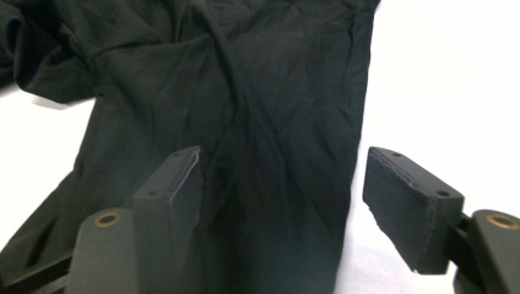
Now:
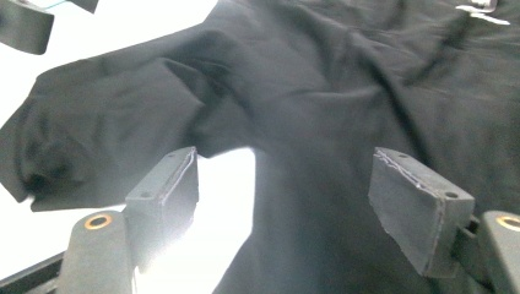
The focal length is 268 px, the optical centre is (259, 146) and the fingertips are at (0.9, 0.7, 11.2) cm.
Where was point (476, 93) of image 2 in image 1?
[291, 32]
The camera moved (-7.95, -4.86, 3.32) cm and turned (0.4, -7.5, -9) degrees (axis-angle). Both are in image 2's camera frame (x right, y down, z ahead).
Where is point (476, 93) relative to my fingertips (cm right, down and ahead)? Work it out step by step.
Match in image 1: (291, 32)
Lens distortion: small
Without the rotation = (291, 32) rotated by (-0.4, 7.5, 9) degrees = (345, 40)
Disparity in x = 345 - 476 = -131 px
Pixels from centre = 345 - 259 = 86 px
Depth = (focal length · move right - pixels from centre · move ahead) / disparity = (268 · (-7.95) - 86 · 3.32) / (-131) = (-2130.6 - 285.52) / (-131) = -2416.12 / (-131) = 18.4 cm
Right of the camera ≈ 15.1 cm
Down from the camera ≈ -3.7 cm
Offset = (right, down, depth) - fingertips = (15.1, -3.7, 18.4) - (0.9, 0.7, 11.2) = (14.2, -4.4, 7.2) cm
Between the fingers? no
